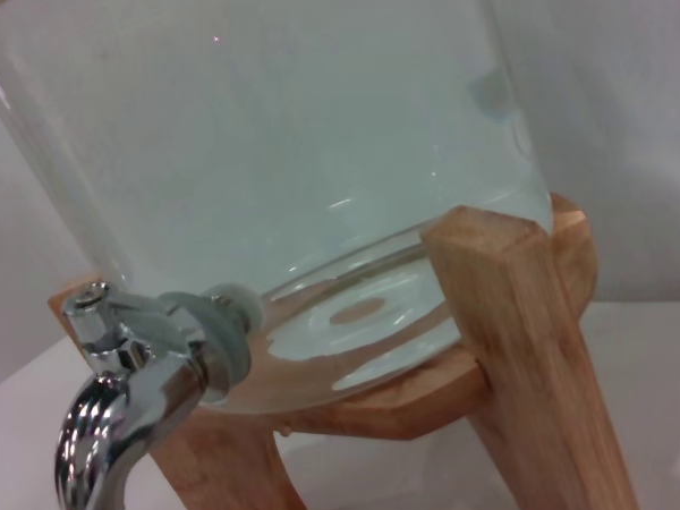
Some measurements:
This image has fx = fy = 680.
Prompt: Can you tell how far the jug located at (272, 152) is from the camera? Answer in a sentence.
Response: The depth is 203 mm.

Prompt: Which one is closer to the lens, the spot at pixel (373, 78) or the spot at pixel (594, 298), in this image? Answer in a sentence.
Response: The spot at pixel (373, 78) is nearer.

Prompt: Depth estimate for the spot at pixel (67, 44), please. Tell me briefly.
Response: Roughly 182 mm from the viewpoint.

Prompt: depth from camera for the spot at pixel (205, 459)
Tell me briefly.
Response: About 287 mm from the camera.

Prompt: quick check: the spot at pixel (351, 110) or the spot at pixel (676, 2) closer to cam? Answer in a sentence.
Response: The nearer one is the spot at pixel (351, 110).

